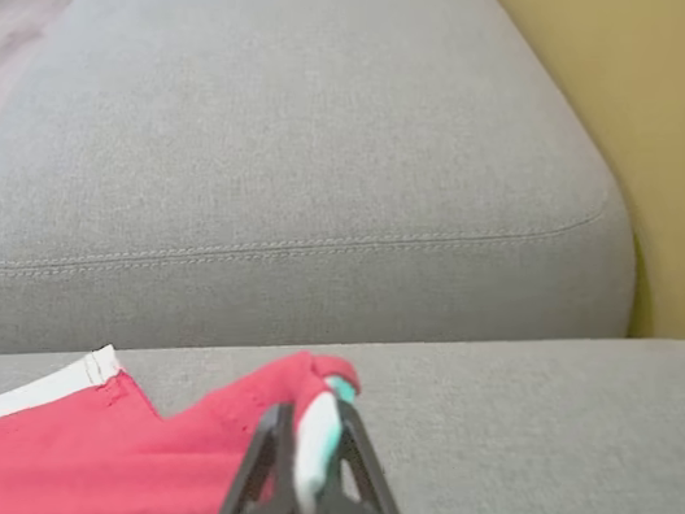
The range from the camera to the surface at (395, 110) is 21.3 in.
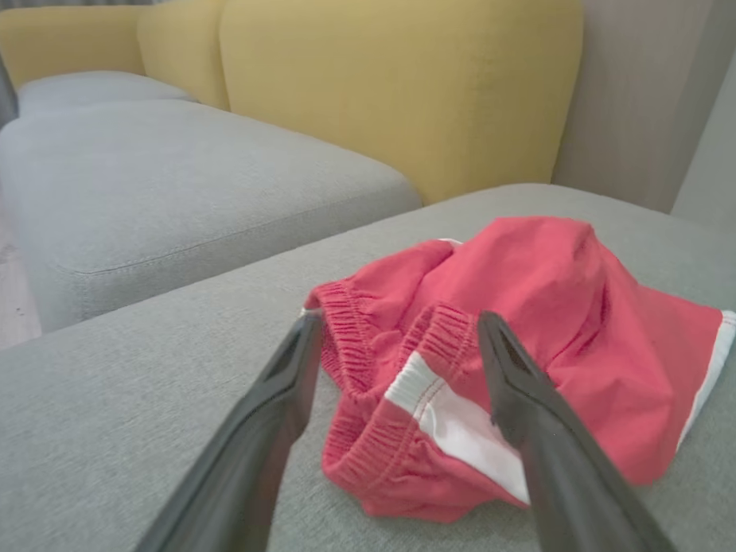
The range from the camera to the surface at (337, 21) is 31.9 in.
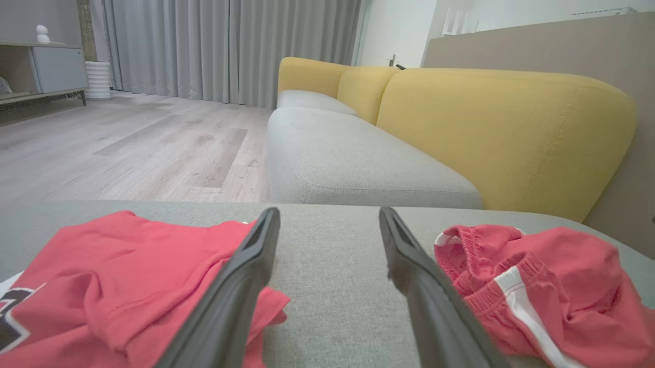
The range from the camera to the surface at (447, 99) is 37.7 in.
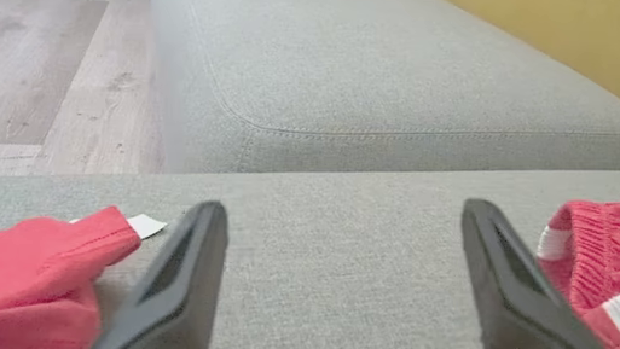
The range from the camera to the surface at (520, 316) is 3.1 in.
